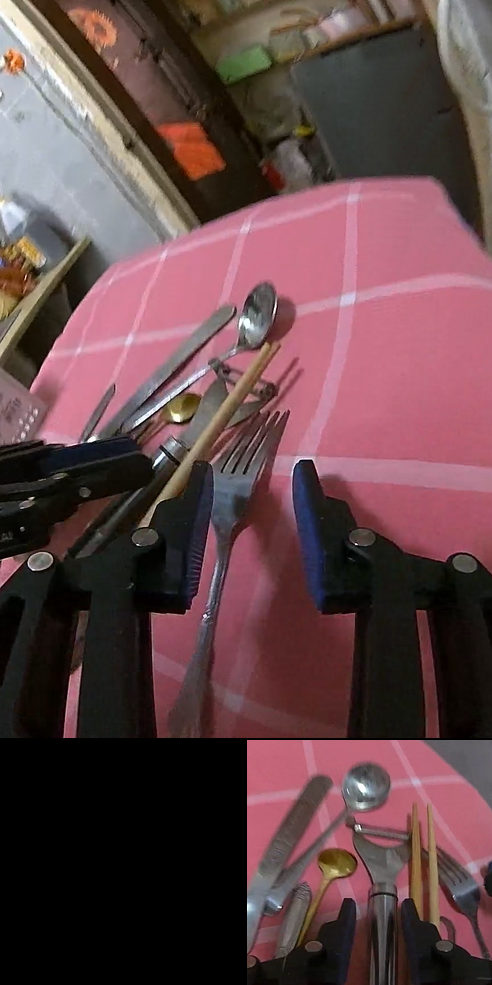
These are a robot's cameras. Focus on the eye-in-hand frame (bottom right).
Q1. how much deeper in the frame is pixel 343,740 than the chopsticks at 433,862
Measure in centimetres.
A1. 6.1

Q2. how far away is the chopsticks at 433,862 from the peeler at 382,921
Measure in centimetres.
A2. 5.6

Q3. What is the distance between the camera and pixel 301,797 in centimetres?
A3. 17.2

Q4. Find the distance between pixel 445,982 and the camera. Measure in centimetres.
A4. 6.5

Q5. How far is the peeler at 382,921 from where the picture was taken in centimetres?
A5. 12.6

